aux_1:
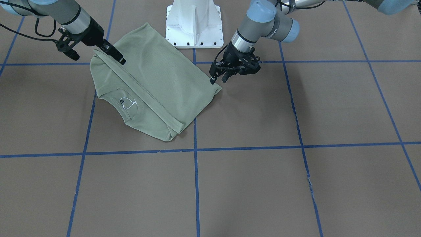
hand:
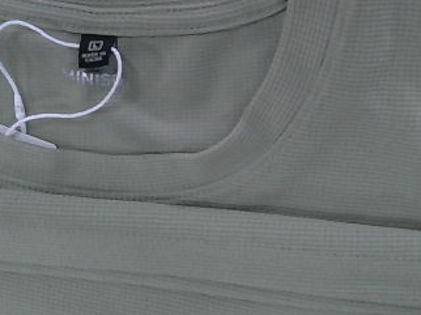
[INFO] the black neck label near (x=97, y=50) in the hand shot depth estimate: 9.6 in
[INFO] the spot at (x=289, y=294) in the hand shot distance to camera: 10.7 in
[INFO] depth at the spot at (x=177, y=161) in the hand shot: 10.2 in
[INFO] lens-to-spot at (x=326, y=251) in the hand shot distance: 10.4 in
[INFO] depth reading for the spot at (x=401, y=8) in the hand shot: 9.0 in
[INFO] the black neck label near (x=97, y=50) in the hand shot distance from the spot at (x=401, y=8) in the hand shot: 4.7 in
